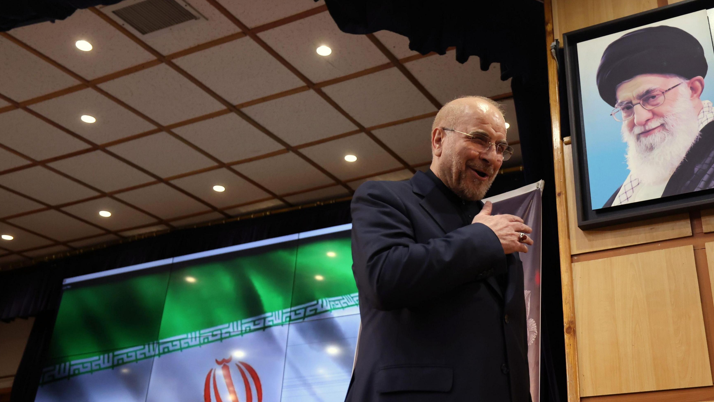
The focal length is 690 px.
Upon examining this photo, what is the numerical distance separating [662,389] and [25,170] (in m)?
5.99

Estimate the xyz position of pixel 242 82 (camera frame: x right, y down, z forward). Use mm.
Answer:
(-887, -918, 5358)

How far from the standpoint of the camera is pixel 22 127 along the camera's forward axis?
19.3 feet

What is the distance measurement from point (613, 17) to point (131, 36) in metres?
3.26

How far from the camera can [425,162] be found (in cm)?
652

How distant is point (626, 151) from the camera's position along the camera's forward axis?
110 inches

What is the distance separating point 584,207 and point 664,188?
1.01 feet

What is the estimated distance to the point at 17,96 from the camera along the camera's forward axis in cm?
547

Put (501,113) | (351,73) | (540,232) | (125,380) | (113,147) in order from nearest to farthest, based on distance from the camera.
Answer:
1. (501,113)
2. (540,232)
3. (351,73)
4. (113,147)
5. (125,380)

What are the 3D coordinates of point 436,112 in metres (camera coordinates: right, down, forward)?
(0.66, -0.73, 5.72)

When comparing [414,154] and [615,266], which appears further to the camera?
[414,154]

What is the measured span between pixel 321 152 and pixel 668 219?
4115mm

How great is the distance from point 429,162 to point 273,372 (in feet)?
8.25

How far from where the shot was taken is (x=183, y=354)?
23.7 ft

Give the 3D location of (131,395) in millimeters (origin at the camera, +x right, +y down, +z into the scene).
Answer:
(-2381, 2058, 7310)

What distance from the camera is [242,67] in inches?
204

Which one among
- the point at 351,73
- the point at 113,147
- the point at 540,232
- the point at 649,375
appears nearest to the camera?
the point at 649,375

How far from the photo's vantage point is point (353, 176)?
688 centimetres

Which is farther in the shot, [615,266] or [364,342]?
[615,266]

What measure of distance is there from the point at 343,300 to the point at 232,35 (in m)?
2.90

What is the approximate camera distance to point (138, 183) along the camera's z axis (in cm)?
692

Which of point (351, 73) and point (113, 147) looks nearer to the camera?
point (351, 73)

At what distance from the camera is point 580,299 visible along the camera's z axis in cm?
270
